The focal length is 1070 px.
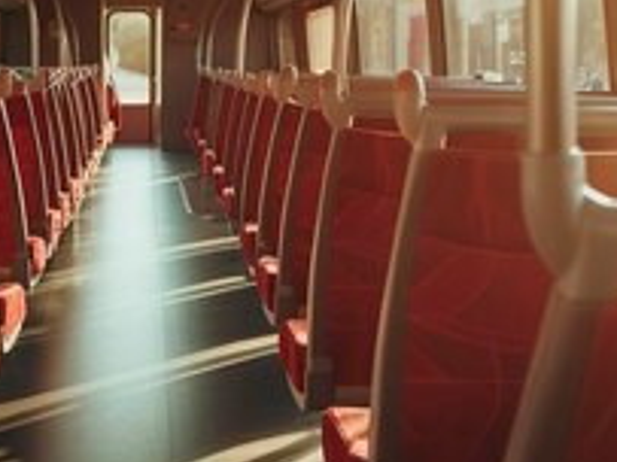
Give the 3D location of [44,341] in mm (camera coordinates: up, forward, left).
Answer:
(-473, 4502, 1129)

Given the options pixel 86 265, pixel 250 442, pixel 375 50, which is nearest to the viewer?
pixel 250 442

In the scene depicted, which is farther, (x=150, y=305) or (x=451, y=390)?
(x=150, y=305)

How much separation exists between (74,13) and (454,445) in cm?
1397

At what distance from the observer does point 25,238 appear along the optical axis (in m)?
3.99

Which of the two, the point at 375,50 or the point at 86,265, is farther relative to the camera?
the point at 375,50

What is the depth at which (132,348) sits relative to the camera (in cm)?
445

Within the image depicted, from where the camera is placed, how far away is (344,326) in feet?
8.78

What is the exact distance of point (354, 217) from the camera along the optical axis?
255 centimetres

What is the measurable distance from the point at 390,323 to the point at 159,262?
473 centimetres

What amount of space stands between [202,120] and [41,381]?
25.0 ft

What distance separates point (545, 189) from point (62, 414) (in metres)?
3.01

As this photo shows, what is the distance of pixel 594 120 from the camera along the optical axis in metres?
1.85

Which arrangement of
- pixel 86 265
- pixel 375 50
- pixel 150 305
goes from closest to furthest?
pixel 150 305, pixel 86 265, pixel 375 50

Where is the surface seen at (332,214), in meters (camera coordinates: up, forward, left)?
(0.04, 2.50, -0.05)

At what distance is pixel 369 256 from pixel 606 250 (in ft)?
6.04

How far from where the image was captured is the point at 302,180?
10.9 feet

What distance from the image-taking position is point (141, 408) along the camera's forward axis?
3649mm

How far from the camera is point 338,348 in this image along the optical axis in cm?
268

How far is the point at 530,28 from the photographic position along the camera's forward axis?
2.88ft

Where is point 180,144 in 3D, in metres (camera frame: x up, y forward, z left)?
(1.24, 15.21, 1.85)

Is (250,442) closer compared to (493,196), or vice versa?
(493,196)

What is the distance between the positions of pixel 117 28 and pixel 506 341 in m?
14.0
